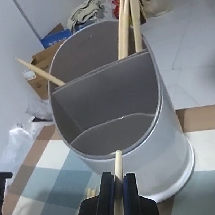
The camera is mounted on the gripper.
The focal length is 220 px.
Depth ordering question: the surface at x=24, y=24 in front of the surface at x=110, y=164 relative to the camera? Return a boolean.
False
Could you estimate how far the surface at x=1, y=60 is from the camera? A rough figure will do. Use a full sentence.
From the lens, the surface at x=1, y=60 is about 1114 mm away.
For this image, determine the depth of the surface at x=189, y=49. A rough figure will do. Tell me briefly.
The surface at x=189, y=49 sits 1229 mm from the camera.
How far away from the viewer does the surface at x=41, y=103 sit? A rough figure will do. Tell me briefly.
The surface at x=41, y=103 is at a depth of 1224 mm.
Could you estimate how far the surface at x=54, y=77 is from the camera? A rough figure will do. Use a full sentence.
Looking through the camera, the surface at x=54, y=77 is about 230 mm away.
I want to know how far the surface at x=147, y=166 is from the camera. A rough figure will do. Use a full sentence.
By my estimate, the surface at x=147, y=166 is 192 mm from the camera.
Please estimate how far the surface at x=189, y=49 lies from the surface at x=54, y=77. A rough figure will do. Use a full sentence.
Measured point to point, the surface at x=189, y=49 and the surface at x=54, y=77 are 1178 mm apart.
